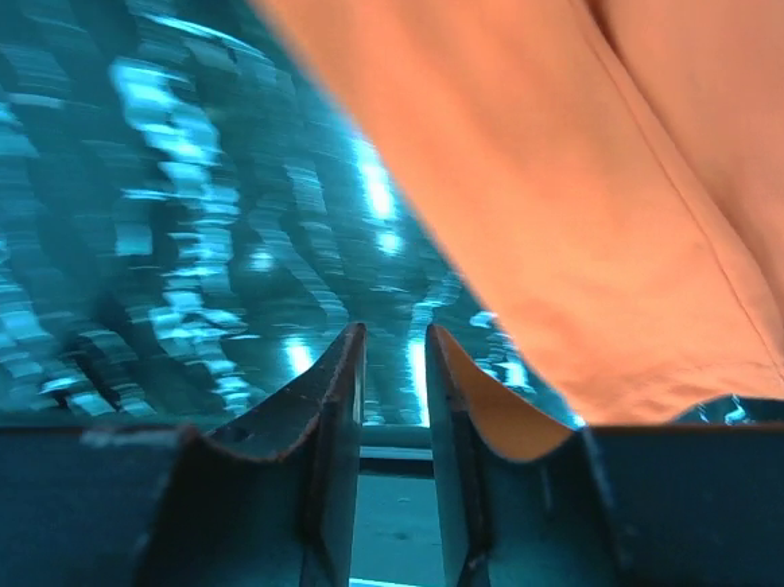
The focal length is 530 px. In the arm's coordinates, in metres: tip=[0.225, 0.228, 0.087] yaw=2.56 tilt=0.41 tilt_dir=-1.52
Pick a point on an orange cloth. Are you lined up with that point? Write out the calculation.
Orange cloth: pixel (593, 112)
Spot straight below the gripper: (441, 225)
Error right in the image ≈ 0.049 m
Error up in the image ≈ 0.048 m
Image right, in the arm's axes = (cos(yaw), sin(yaw)) = (cos(2.56), sin(2.56)) = (-0.836, 0.549)
Image up, in the arm's axes = (-sin(yaw), cos(yaw)) = (-0.549, -0.836)
Move = error right × image right + error up × image up = 0.049 × (-0.836, 0.549) + 0.048 × (-0.549, -0.836) = (-0.067, -0.013) m
Goal = tip + move = (0.225, 0.228) + (-0.067, -0.013) = (0.158, 0.215) m
Length of the move = √((-0.067)² + (-0.013)²) = 0.068 m
Lined up (within 0.02 m)? 0.068 ≥ 0.02, so no
